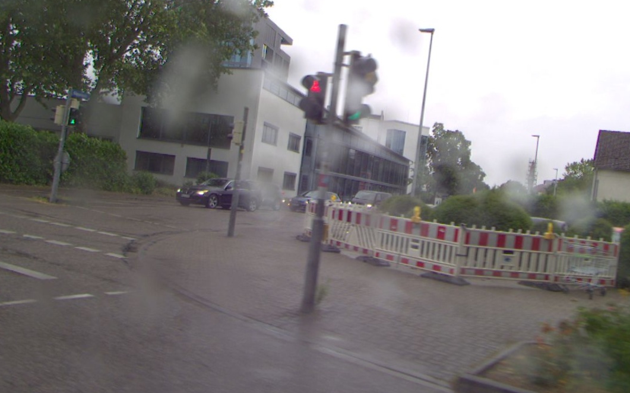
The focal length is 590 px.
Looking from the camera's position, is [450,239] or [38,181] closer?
[450,239]

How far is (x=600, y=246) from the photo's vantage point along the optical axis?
40.5 feet

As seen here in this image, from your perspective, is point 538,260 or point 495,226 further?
point 495,226

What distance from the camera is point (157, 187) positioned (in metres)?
39.6

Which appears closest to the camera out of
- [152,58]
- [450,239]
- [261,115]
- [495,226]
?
[450,239]

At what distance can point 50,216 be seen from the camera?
15116mm

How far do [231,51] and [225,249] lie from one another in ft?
79.2

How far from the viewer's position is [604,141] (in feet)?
172

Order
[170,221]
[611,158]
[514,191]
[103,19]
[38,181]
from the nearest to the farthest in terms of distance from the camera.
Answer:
[170,221] → [38,181] → [514,191] → [103,19] → [611,158]

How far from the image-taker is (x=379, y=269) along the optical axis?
11913 mm

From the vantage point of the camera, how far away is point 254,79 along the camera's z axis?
43809 mm

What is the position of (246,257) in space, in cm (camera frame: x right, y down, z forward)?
(-135, 116, 1173)

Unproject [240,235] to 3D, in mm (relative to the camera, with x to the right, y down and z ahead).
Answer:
(-2055, 1035, 16276)

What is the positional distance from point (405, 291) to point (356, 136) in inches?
119

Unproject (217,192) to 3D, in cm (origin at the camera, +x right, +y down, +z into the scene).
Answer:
(-435, -18, 2643)

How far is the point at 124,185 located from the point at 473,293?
79.4ft

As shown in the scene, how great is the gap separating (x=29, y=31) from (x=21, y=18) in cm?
72

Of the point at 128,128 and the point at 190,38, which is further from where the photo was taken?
the point at 128,128

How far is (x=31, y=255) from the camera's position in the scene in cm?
904

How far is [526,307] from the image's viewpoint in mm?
9255

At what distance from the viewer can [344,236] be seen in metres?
13.8

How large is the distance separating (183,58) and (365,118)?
2428 cm

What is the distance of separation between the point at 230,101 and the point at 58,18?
59.4 feet
